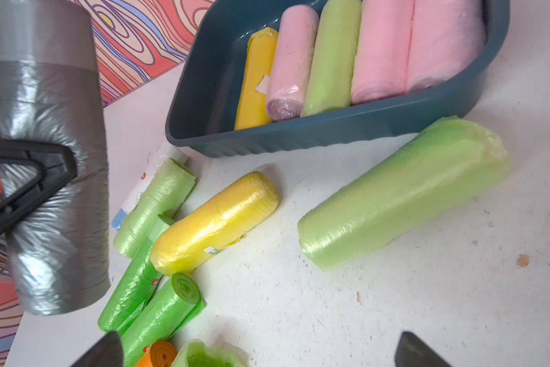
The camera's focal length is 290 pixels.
Input: Robot: what's my move to the pink roll at column 449, row 26 in my own frame, on all axes (centimetres)?
Output: 15.2 cm to the right / 8.9 cm up / 20.1 cm forward
Input: What is the projected distance from the fingertips to the yellow roll at column 244, row 203 along the approach direction (centimetres)?
Output: 19.7 cm
Input: Say whether the arm needs to shift left or right to align with the yellow roll at column 244, row 203.
Output: left
